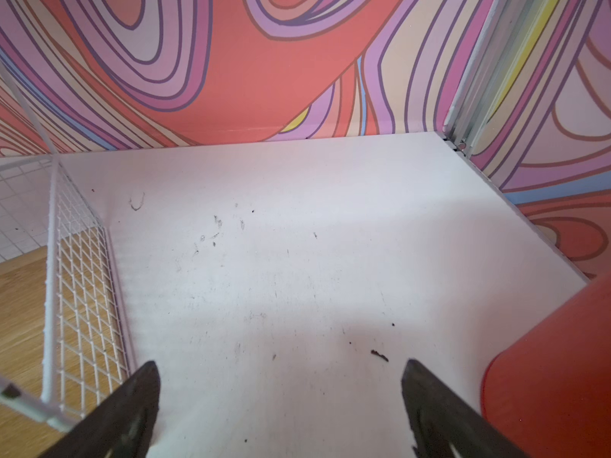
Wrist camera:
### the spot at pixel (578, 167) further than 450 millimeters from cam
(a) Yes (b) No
b

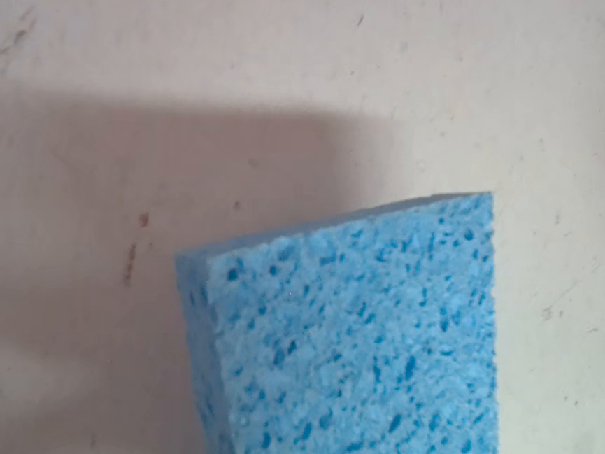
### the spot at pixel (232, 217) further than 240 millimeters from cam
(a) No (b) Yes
a

